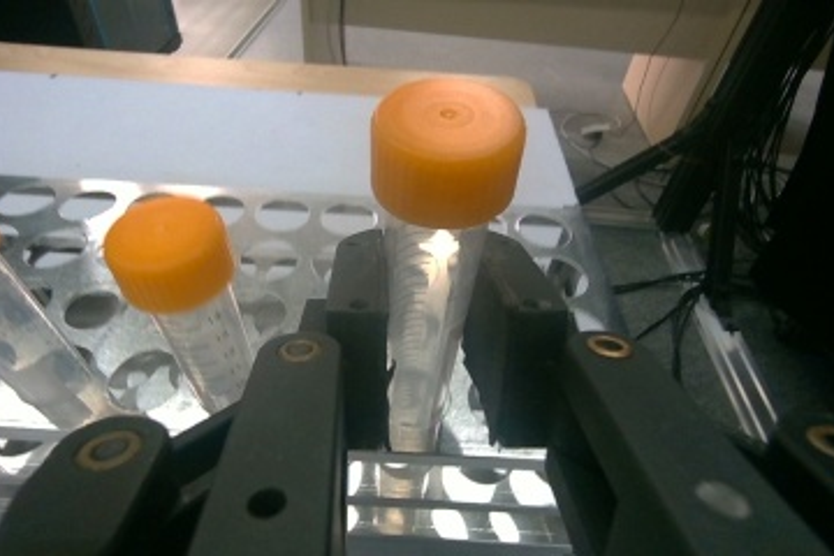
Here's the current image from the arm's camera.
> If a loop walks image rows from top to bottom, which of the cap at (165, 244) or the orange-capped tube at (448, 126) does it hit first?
the orange-capped tube
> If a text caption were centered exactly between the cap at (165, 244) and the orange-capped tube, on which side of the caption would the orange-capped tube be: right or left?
right
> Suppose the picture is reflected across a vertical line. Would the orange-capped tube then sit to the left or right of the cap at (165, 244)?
left
